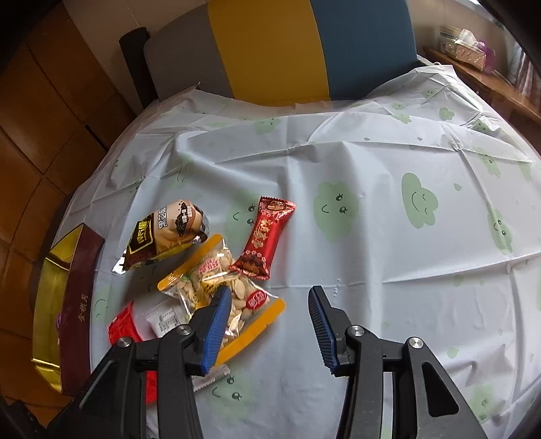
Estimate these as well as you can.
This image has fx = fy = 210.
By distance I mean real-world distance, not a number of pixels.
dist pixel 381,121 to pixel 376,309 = 256 millimetres
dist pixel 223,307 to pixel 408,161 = 245 millimetres
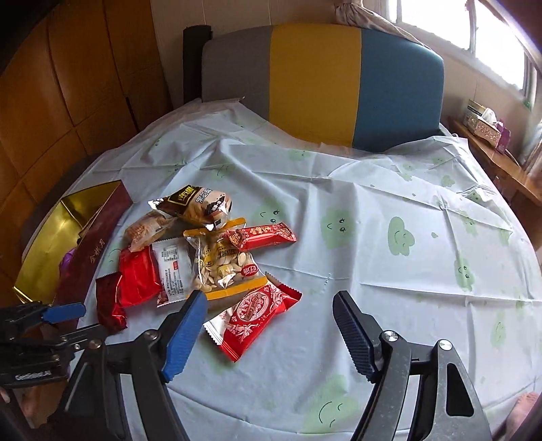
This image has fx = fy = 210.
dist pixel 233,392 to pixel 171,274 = 141 millimetres
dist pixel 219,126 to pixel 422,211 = 536 millimetres
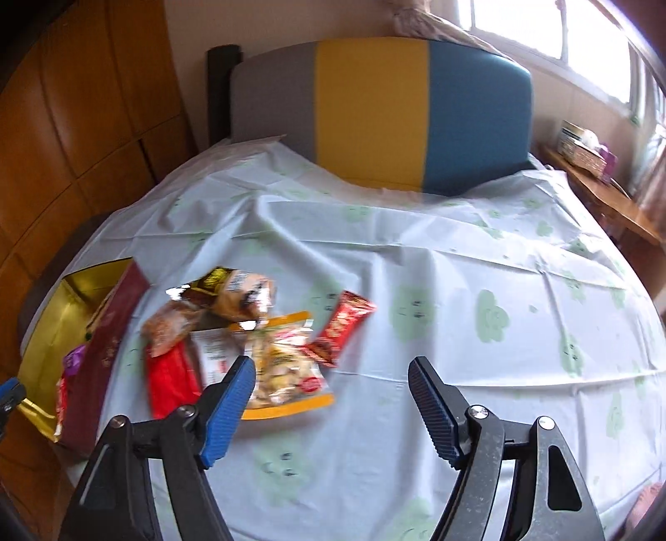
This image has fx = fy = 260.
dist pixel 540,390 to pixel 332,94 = 917 millimetres
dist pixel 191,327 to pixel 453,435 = 243 millimetres
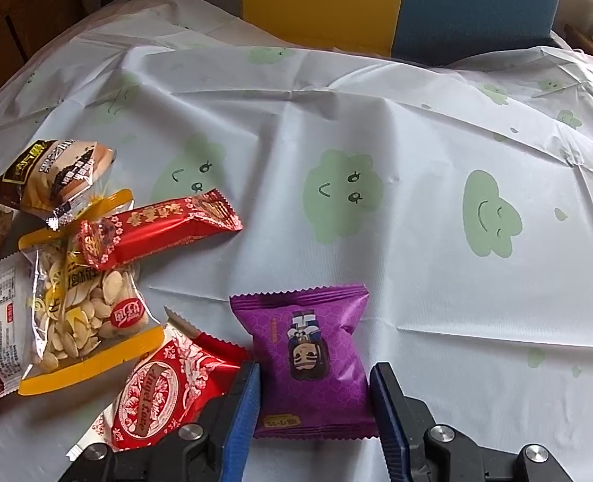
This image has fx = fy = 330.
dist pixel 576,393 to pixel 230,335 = 189 millimetres
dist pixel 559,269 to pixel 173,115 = 285 millimetres
